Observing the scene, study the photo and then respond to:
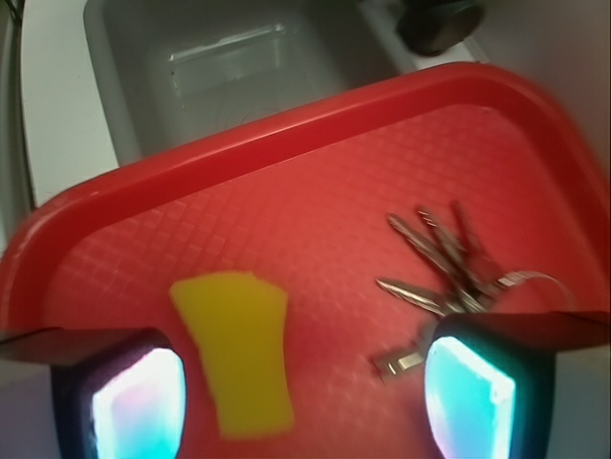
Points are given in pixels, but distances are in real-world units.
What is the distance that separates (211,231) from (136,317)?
0.061 meters

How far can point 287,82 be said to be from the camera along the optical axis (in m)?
0.229

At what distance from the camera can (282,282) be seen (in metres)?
0.175

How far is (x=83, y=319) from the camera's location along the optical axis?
0.162 metres

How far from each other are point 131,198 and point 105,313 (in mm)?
63

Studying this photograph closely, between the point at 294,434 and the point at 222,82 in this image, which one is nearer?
the point at 294,434

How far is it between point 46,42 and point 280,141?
21.8 centimetres

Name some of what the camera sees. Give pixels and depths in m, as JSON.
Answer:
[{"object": "grey sink", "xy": [229, 67], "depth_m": 0.231}]

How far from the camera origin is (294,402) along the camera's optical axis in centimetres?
15.9

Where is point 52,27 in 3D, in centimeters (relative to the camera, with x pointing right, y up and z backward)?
(-19.5, 16.9, -23.0)

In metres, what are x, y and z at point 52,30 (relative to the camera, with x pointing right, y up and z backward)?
(-0.194, 0.166, -0.230)

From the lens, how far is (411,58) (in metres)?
0.226

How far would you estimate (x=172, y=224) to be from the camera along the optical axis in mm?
179

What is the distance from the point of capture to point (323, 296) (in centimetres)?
17.4

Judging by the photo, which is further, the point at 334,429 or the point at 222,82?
the point at 222,82

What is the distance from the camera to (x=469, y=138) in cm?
20.3

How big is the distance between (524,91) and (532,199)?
0.070 meters
